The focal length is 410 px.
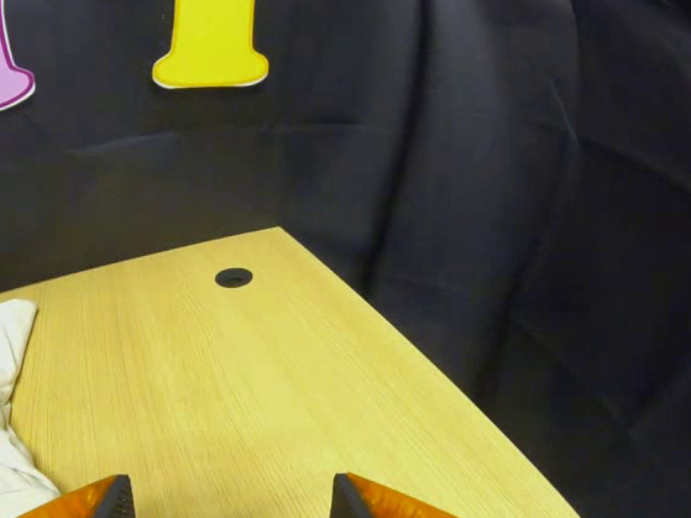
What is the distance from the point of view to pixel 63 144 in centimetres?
40.2

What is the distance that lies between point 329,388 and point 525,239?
0.43 metres

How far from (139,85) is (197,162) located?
0.529 feet

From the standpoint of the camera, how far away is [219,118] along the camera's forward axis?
0.52 m

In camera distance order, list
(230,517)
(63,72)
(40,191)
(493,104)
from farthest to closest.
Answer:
(493,104)
(40,191)
(63,72)
(230,517)

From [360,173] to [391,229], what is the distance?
122mm

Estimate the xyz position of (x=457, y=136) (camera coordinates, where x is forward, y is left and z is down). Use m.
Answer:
(0.601, -0.194, -0.222)

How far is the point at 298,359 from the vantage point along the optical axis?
412 millimetres

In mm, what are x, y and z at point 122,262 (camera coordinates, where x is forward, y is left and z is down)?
(570, 356, 0)

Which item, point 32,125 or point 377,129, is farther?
point 377,129

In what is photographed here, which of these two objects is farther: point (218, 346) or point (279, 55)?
point (279, 55)

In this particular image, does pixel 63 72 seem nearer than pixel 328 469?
No

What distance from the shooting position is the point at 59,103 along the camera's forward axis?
0.37 m

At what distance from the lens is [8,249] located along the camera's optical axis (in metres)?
0.43

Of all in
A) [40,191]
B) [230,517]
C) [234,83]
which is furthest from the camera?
[234,83]

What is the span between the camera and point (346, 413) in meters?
0.35

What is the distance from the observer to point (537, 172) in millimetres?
559

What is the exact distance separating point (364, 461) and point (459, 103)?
22.61 inches

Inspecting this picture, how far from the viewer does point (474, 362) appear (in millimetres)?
708

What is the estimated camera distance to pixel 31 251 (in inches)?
17.93

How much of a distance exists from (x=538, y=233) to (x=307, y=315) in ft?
1.31

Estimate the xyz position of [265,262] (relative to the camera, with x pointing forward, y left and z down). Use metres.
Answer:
(0.598, 0.122, 0.006)

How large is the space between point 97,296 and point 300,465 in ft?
1.31
